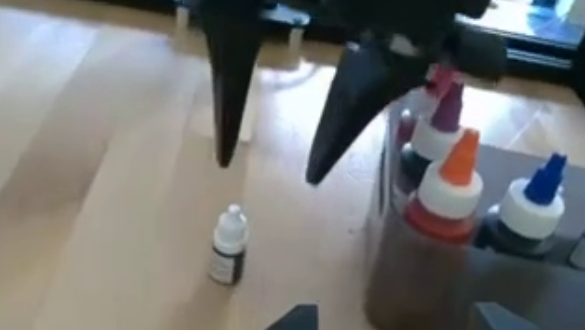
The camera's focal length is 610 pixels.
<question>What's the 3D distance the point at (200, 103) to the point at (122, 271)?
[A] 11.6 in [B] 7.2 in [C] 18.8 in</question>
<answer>[B] 7.2 in</answer>
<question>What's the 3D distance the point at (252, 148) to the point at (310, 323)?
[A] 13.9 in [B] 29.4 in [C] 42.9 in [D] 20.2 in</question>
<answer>[A] 13.9 in</answer>
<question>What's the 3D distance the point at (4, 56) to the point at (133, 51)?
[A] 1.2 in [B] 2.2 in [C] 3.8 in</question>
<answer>[C] 3.8 in</answer>
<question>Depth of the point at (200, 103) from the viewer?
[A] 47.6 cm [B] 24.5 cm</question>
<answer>[A] 47.6 cm</answer>
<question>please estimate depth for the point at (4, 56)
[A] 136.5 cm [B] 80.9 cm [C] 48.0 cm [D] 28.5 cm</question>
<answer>[C] 48.0 cm</answer>
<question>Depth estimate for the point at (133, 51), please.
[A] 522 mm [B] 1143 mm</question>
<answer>[A] 522 mm</answer>
